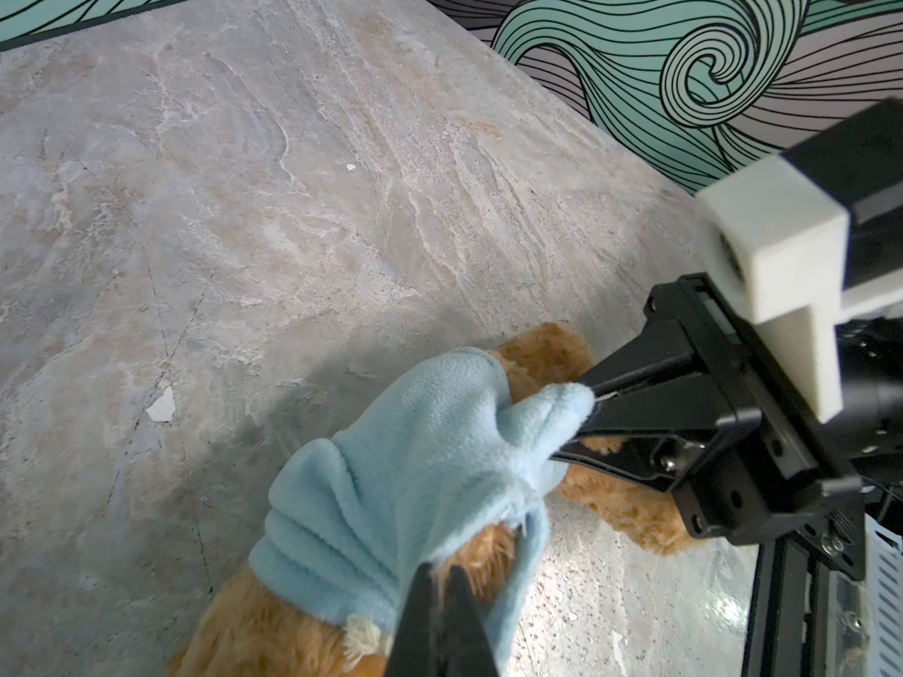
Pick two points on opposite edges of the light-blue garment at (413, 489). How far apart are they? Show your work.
Real size ≈ 10.6 cm
Edges: (298, 450), (547, 535)
Size in the image = √((547 − 298)² + (535 − 450)²) = 263 px
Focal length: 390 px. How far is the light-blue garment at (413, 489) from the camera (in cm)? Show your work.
Depth = focal length × real size / size in the image = 390 × 10.6 / 263 = 15.7 cm
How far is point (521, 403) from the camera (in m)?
0.165
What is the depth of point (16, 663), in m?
0.177
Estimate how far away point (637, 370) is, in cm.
16.4
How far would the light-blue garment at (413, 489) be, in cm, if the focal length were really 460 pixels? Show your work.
Depth = focal length × real size / size in the image = 460 × 10.6 / 263 = 18.5 cm
